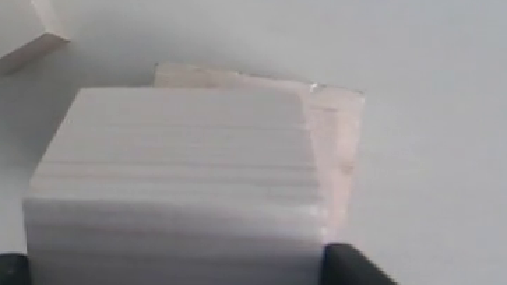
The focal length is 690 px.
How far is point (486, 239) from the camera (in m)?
0.321
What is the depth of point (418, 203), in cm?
32.7
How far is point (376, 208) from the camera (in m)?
0.329
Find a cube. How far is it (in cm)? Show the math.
Pixel: (173, 206)
Endpoints: (29, 250), (321, 255)
Apparent size = √((321 - 29)² + (255 - 250)²) = 292 px
Actual size ≈ 4.7 cm
Depth = focal length · actual size / apparent size = 690 · 4.7 / 292 = 11.1 cm
